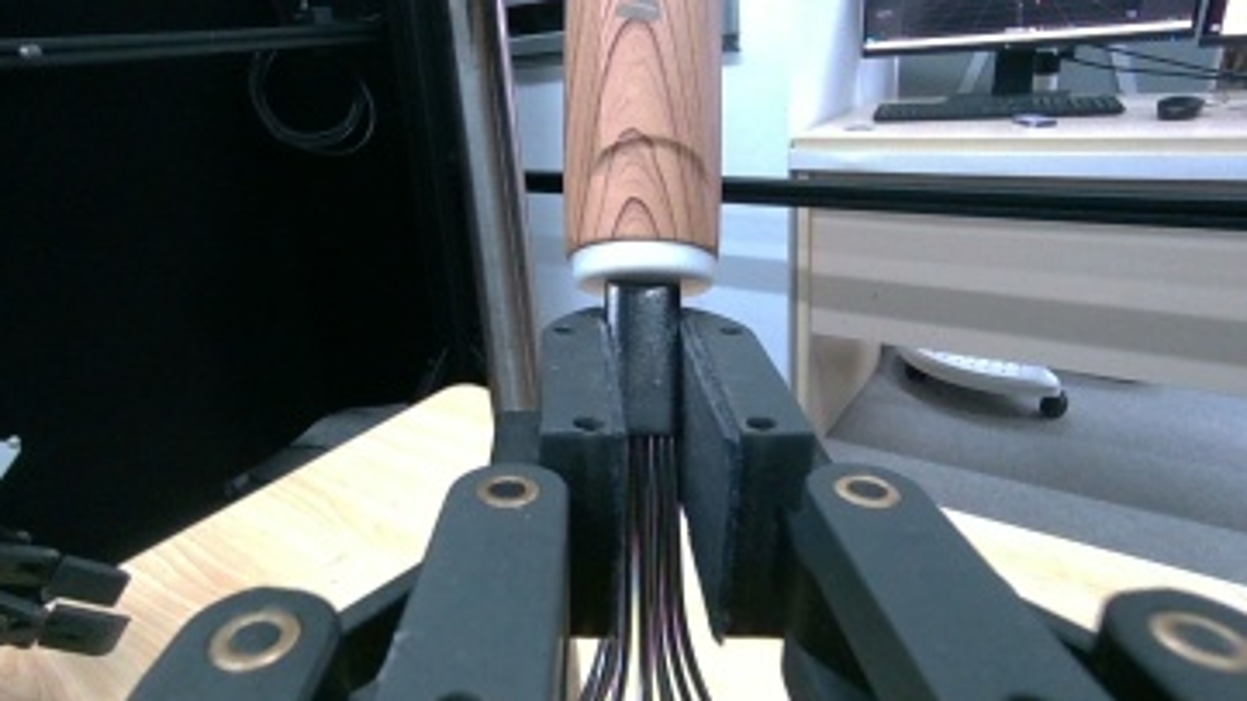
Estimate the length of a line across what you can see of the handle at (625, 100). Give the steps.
Physical size ≈ 2.3 cm
Edge pixels: (568, 100), (720, 100)
Size in pixels = 720 - 568 = 152 px
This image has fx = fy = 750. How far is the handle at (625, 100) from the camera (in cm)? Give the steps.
Depth = focal length * physical size / size in pixels = 750 * 2.3 / 152 = 11.3 cm
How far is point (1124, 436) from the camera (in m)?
1.655
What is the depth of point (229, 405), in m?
1.620
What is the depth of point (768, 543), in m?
0.079
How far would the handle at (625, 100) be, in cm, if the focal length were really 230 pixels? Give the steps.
Depth = focal length * physical size / size in pixels = 230 * 2.3 / 152 = 3.5 cm
